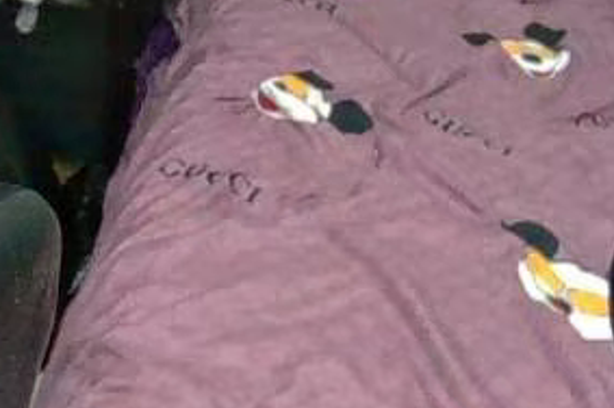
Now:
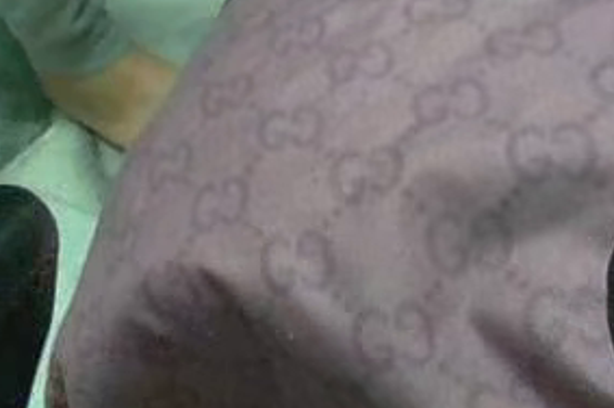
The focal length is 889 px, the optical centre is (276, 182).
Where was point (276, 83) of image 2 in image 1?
out of view
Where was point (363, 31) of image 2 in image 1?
out of view
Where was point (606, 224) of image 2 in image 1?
out of view
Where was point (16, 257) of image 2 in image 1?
on the gripper
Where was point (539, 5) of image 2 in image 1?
out of view
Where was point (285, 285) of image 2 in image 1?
out of view
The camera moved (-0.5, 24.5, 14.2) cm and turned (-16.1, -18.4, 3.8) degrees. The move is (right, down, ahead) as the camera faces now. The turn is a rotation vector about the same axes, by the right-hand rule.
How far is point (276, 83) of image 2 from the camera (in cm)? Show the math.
In image 1: out of view, so can't triangulate
Estimated depth ≈ 21.9 cm
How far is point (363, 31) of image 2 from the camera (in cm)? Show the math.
In image 1: out of view, so can't triangulate
Estimated depth ≈ 21.7 cm
